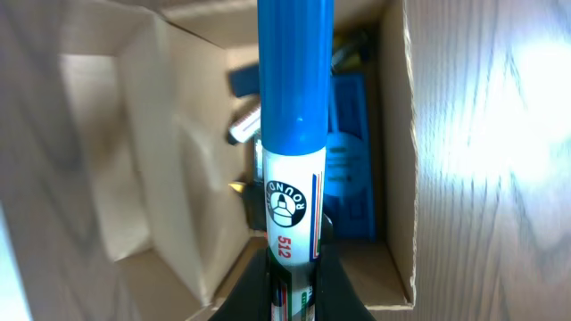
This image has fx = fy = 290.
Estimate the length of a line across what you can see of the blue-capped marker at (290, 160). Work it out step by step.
Physical size ≈ 1.5 cm
Edge pixels: (263, 160), (325, 160)
Apparent size = 325 - 263 = 62 px
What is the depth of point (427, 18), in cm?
23.4
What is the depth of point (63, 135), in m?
0.303
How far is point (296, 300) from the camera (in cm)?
8.1
